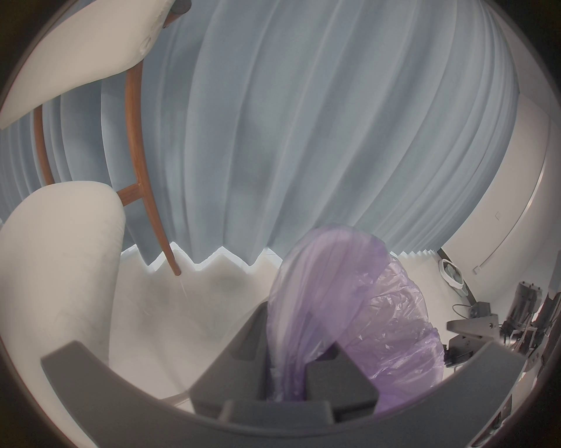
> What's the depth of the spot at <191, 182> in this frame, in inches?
about 12.6 inches
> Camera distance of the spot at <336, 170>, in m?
about 0.376 metres
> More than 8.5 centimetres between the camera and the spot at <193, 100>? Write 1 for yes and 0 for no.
1
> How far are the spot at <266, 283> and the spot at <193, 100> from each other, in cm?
about 62.0 centimetres
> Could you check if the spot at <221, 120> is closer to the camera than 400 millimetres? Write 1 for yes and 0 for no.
1
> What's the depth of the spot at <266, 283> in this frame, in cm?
about 59.6 centimetres
